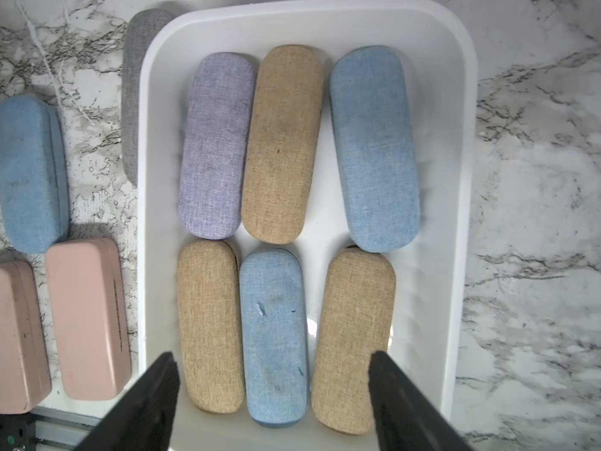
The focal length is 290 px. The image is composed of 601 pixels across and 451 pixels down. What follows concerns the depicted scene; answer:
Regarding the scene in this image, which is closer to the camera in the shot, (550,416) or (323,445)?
(323,445)

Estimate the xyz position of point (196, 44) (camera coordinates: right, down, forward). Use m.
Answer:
(-0.088, -0.143, 0.229)

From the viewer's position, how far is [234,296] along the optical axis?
27.4 cm

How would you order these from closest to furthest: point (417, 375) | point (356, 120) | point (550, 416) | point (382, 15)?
point (382, 15) < point (356, 120) < point (417, 375) < point (550, 416)

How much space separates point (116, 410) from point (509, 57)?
352mm

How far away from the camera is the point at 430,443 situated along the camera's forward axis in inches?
2.83

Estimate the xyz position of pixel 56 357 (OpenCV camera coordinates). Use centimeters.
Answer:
(-30.0, 15.1, 33.3)

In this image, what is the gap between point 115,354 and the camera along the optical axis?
0.976ft

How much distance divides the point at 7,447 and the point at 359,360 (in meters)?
0.456

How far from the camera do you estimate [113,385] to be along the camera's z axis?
297 mm

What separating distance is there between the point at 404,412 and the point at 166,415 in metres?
0.069

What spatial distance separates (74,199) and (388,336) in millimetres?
362

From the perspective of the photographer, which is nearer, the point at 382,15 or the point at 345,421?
the point at 382,15

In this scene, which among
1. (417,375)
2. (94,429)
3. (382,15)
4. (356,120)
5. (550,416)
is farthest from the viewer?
(550,416)

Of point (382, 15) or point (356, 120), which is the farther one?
point (356, 120)

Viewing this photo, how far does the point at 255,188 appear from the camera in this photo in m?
0.251

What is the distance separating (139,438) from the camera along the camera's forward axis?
7.3 centimetres

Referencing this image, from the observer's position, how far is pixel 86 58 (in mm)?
295

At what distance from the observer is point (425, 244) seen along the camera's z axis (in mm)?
254

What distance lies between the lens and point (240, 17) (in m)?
0.207

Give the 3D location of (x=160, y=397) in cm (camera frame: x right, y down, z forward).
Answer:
(-4.1, 4.7, 8.3)

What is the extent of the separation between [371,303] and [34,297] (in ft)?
1.264

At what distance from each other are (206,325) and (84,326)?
140 mm
